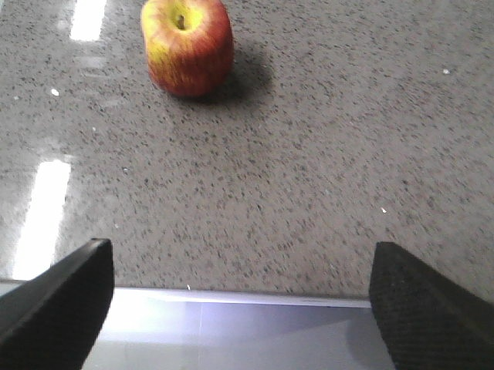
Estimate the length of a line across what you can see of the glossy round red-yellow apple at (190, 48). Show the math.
Real size ≈ 6.1 cm
Opposite edges: (145, 48), (233, 48)
Size in pixels = 233 − 145 = 88 px
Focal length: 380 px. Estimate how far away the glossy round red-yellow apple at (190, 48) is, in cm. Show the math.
Depth = focal length × real size ÷ size in pixels = 380 × 6.1 ÷ 88 = 26.3 cm
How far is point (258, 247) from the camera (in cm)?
27.0
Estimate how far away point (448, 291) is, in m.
0.084
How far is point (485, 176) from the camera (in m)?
0.300
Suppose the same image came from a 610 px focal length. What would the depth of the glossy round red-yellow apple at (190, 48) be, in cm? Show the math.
Depth = focal length × real size ÷ size in pixels = 610 × 6.1 ÷ 88 = 42.3 cm
